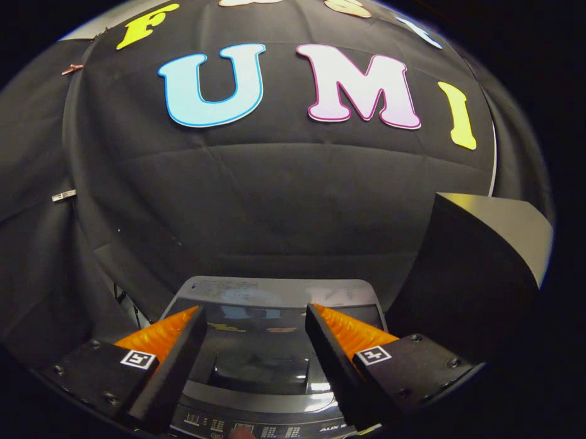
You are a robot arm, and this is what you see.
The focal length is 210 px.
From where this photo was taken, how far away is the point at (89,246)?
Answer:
Somewhere near 53.0 cm.
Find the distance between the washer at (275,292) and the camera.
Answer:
About 34.0 cm.
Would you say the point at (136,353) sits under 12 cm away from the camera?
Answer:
Yep
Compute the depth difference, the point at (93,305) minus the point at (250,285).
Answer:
It's 15.9 cm deeper.
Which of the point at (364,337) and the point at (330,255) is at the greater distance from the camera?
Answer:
The point at (330,255) is farther.
